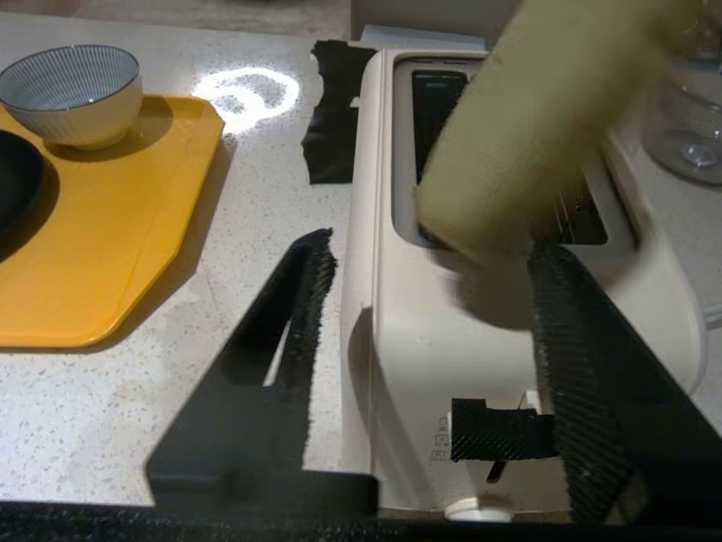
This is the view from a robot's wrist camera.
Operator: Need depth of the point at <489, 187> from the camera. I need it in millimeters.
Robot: about 127 mm
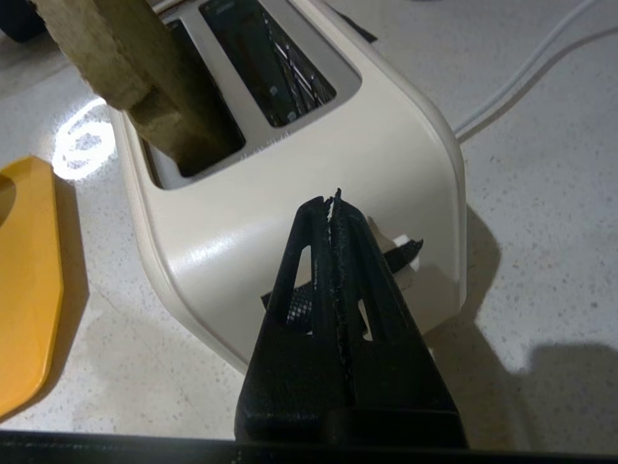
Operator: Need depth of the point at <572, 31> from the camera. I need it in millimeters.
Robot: about 384 mm
